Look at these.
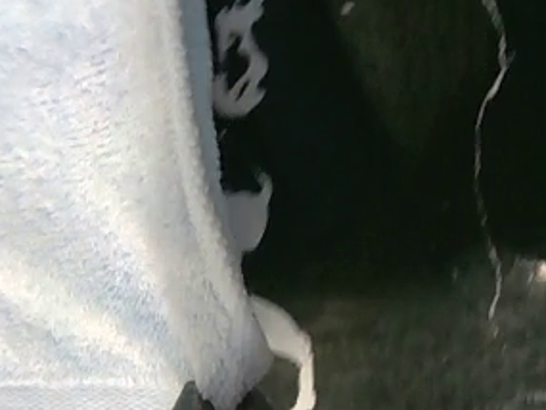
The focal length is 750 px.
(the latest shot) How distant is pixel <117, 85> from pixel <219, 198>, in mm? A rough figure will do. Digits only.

30

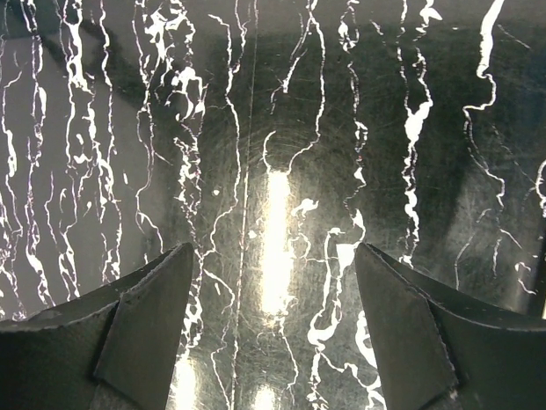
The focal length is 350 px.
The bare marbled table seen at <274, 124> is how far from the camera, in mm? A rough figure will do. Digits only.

275

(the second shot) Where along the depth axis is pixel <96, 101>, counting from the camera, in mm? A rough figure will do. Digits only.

338

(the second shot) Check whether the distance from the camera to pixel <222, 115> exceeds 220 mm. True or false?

true

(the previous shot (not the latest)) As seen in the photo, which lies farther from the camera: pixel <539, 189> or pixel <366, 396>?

pixel <366, 396>

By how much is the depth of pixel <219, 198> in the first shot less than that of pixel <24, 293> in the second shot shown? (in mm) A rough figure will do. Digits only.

268

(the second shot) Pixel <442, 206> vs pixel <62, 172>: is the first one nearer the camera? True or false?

true

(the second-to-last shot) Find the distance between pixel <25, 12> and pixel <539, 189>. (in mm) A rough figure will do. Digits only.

105

